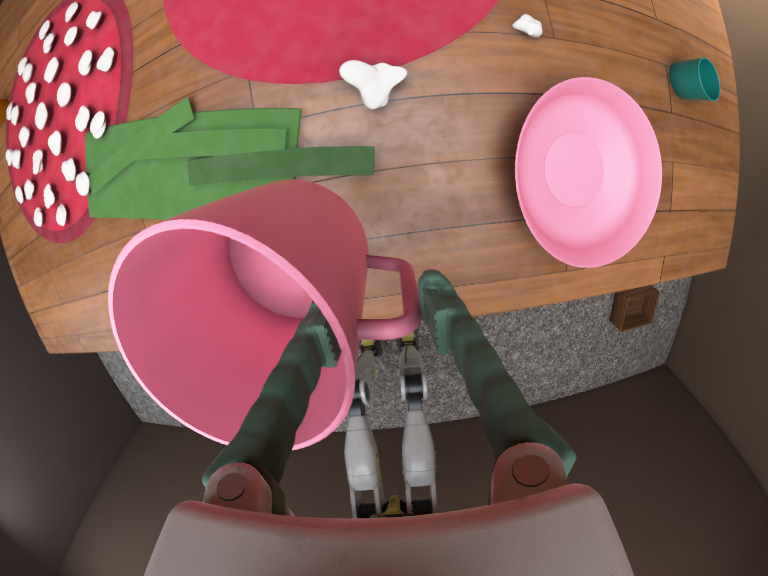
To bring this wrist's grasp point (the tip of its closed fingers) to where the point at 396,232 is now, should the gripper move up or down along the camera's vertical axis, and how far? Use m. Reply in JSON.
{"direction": "up", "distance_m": 0.110}

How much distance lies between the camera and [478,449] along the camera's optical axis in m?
1.57

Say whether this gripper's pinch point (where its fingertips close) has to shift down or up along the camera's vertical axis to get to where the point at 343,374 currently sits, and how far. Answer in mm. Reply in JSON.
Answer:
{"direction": "down", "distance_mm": 44}

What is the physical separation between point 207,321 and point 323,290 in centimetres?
16.7

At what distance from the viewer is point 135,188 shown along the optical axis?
49.7 centimetres

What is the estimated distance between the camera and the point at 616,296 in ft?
4.62

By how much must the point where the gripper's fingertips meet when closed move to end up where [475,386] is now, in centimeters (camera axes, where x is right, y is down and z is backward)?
(3.3, 2.6, 7.4)

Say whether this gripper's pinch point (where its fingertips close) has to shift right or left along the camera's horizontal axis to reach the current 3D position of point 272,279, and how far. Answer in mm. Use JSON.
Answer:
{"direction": "left", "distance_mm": 112}

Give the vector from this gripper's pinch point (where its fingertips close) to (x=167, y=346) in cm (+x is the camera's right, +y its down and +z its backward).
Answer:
(-15.5, 3.3, -0.6)

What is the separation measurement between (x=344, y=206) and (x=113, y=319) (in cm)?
19.3

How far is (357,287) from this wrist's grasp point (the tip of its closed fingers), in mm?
20

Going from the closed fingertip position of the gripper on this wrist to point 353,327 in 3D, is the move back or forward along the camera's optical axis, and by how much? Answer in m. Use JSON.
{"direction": "back", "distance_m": 0.027}

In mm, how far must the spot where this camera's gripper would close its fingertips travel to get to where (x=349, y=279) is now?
24

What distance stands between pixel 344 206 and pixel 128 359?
20.1 cm

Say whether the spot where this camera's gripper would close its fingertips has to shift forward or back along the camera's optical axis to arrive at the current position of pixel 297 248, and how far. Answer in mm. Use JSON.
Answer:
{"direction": "back", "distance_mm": 46}

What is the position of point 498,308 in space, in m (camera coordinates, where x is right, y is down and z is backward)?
(0.241, 0.043, -0.623)

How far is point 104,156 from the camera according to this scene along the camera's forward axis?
457 mm

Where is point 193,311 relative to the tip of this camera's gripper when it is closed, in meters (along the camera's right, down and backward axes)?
(-0.156, 0.010, -0.044)

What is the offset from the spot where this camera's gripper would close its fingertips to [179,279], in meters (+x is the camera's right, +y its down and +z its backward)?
(-0.156, -0.016, -0.025)

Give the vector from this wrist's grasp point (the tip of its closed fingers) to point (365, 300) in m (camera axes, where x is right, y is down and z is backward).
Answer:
(-0.037, 0.016, -0.440)
